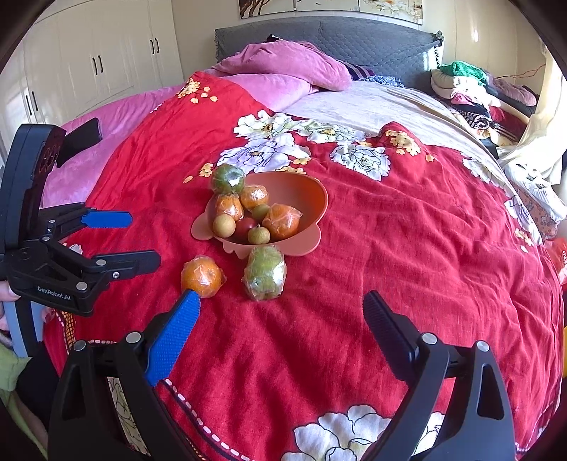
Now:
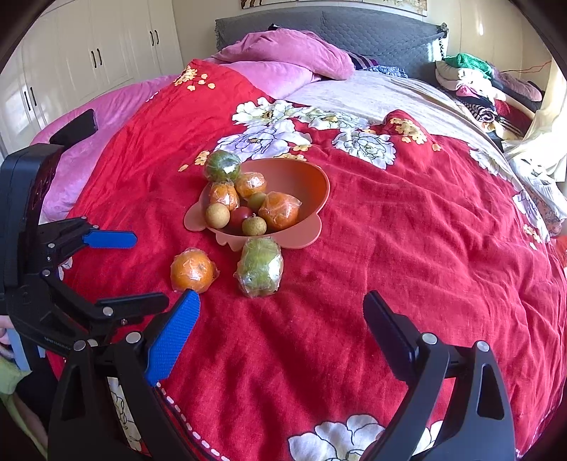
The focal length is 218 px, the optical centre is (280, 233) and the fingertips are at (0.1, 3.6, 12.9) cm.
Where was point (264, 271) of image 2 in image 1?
[269, 276]
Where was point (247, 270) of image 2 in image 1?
[254, 276]
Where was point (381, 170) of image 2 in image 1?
[376, 182]
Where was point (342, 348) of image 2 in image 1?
[341, 345]
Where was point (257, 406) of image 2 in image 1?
[264, 401]
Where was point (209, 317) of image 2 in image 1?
[218, 320]
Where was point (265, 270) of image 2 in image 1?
[270, 276]
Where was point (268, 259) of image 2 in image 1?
[273, 265]
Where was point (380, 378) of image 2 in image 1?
[376, 371]
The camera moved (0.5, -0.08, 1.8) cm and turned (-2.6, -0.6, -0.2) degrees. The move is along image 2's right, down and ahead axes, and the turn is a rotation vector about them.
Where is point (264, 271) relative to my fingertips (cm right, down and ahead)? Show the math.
Match in image 1: (269, 276)
Lens distortion: small
With the camera's turn undone = (269, 276) rotated by (2.6, 0.6, 0.2) degrees = (271, 266)
Disparity in x = 271 - 264 = 7 px, too small to triangulate
Depth: about 16.9 cm
Right of the camera = (x - centre x) * depth / focal length = (264 - 280) * 16.9 / 218 = -1.2 cm
Down from the camera = (y - centre y) * depth / focal length = (271 - 233) * 16.9 / 218 = 2.9 cm
Offset = (right, down, depth) - fingertips = (-1.2, 2.9, 16.9) - (0.1, 3.6, 12.9) = (-1.3, -0.7, 4.0) cm
If I closed now, would that point be between the fingertips? no
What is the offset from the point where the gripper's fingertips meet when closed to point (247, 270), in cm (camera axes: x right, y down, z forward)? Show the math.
Match in image 1: (254, 276)
Lens distortion: small
With the camera's turn undone = (254, 276) rotated by (2.6, 0.6, 0.2) degrees = (256, 266)
Disparity in x = 256 - 247 = 9 px, too small to triangulate
Depth: about 16.8 cm
Right of the camera = (x - centre x) * depth / focal length = (247 - 280) * 16.8 / 218 = -2.5 cm
Down from the camera = (y - centre y) * depth / focal length = (270 - 233) * 16.8 / 218 = 2.9 cm
Offset = (right, down, depth) - fingertips = (-2.5, 2.9, 16.8) - (0.1, 3.6, 12.9) = (-2.6, -0.7, 3.9) cm
If I closed now, would that point be between the fingertips? no
